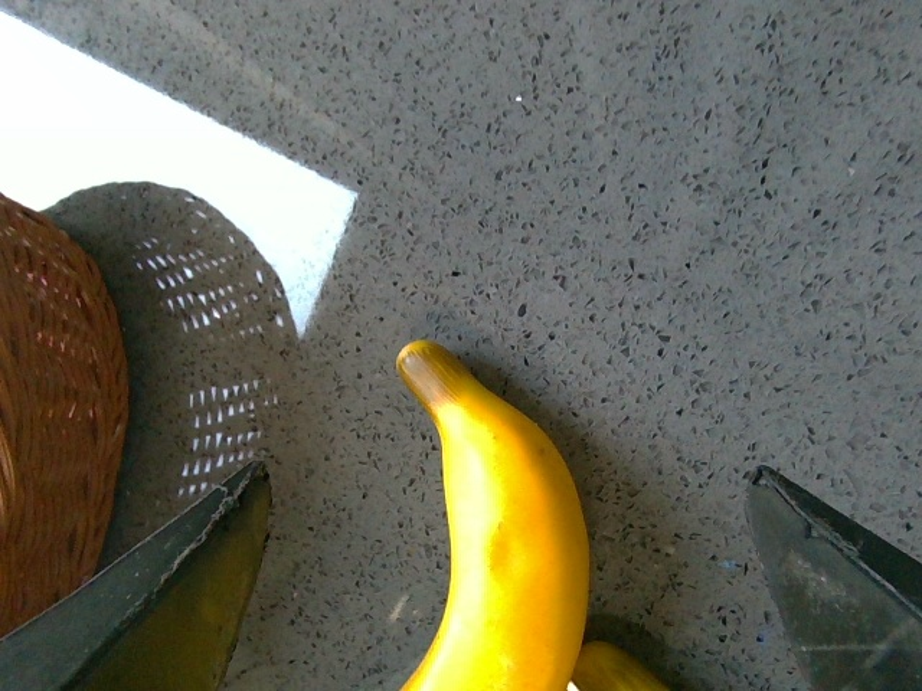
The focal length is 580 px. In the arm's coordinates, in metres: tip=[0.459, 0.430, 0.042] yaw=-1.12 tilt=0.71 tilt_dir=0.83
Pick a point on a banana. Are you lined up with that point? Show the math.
Banana: at (513, 619)
Where the gripper would land if it went straight down: (553, 463)
Gap right in the picture ≈ -0.009 m
Gap up in the picture ≈ -0.040 m
Picture right, in the arm's axes = (cos(yaw), sin(yaw)) = (cos(-1.12), sin(-1.12)) = (0.436, -0.900)
Picture up, in the arm's axes = (-sin(yaw), cos(yaw)) = (0.900, 0.436)
Move = gap right · picture right + gap up · picture up = -0.009 · (0.436, -0.900) + (-0.040) · (0.900, 0.436) = (-0.040, -0.009) m
Target = tip + move = (0.459, 0.430) + (-0.040, -0.009) = (0.419, 0.421) m
Length of the move = √((-0.040)² + (-0.009)²) = 0.041 m
Lined up (within 0.02 m)? 0.041 ≥ 0.02, so no
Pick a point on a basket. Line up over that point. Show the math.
Basket: at (62, 353)
Where the gripper would land if it went straight down: (553, 463)
Gap right in the picture ≈ -0.165 m
Gap up in the picture ≈ 0.031 m
Picture right, in the arm's axes = (cos(yaw), sin(yaw)) = (cos(-1.12), sin(-1.12)) = (0.436, -0.900)
Picture up, in the arm's axes = (-sin(yaw), cos(yaw)) = (0.900, 0.436)
Move = gap right · picture right + gap up · picture up = -0.165 · (0.436, -0.900) + 0.031 · (0.900, 0.436) = (-0.044, 0.162) m
Target = tip + move = (0.459, 0.430) + (-0.044, 0.162) = (0.415, 0.592) m
Length of the move = √((-0.044)² + 0.162²) = 0.168 m
Lined up before the move (within 0.02 m)? 0.168 ≥ 0.02, so no
